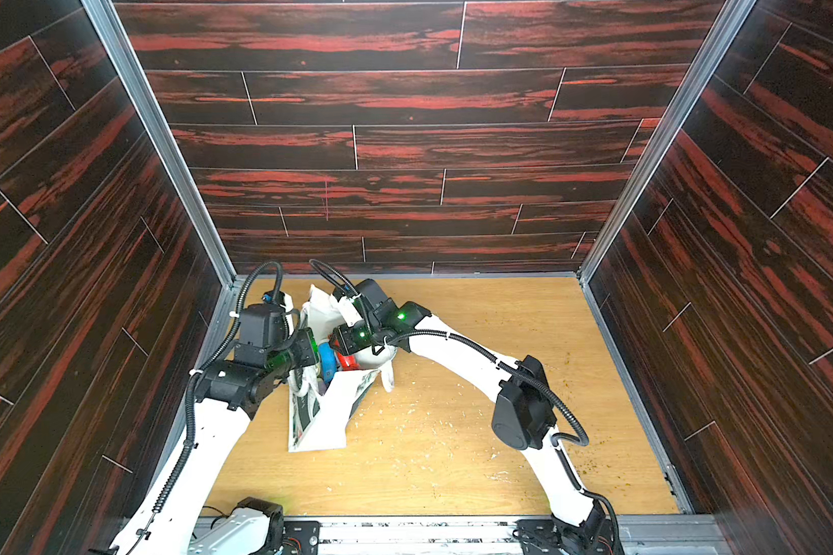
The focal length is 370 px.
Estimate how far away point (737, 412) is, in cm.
71.3
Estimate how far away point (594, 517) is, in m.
0.651
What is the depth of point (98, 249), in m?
0.704
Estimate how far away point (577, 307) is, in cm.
115.6
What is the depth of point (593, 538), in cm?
64.3
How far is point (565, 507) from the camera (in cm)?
63.3
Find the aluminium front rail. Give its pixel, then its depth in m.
(373, 547), 0.753 m
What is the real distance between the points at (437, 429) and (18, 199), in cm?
87.9
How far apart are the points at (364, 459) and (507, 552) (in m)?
0.345
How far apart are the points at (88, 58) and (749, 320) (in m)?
1.323
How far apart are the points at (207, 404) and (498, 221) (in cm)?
89.0
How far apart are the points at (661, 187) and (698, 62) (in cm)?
25.4
